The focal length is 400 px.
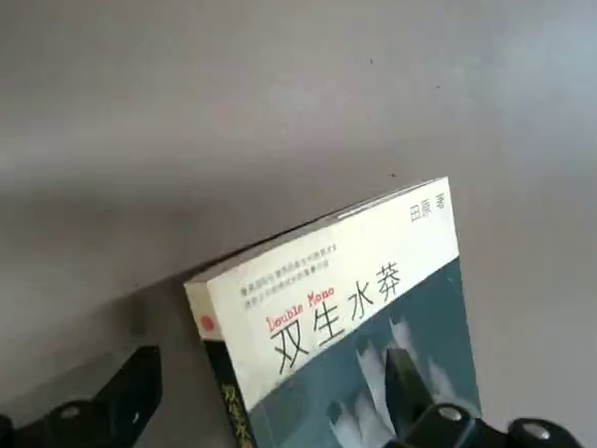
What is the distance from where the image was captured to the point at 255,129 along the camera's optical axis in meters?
0.181

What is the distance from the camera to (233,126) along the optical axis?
17.5cm

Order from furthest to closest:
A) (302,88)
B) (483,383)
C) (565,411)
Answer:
(565,411) > (483,383) > (302,88)

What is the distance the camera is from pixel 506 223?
0.971 feet

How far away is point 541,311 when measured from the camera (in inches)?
12.91

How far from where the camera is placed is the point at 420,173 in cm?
24.3

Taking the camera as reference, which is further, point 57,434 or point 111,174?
point 111,174

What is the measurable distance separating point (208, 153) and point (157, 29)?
0.052 meters

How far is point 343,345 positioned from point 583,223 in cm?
31.2

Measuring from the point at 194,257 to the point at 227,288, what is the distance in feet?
0.118

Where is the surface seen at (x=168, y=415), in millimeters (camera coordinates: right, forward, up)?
(-53, 162, -78)

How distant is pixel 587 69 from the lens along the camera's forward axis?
0.365 meters

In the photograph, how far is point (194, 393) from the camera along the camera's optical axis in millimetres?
168

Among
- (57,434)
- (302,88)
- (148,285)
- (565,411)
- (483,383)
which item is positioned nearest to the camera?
(57,434)

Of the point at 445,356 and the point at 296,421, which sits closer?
the point at 296,421

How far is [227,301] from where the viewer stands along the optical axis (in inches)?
5.42

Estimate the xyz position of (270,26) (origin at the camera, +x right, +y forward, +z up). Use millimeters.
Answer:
(-13, 184, 91)

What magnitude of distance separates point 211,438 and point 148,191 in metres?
0.110

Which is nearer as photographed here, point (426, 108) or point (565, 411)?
point (426, 108)

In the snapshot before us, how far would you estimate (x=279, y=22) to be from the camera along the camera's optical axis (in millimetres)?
187

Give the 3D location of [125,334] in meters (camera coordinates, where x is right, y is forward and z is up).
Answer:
(-0.067, 0.152, -0.043)

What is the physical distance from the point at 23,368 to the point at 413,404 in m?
0.128

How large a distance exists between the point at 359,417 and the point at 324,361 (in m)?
0.037
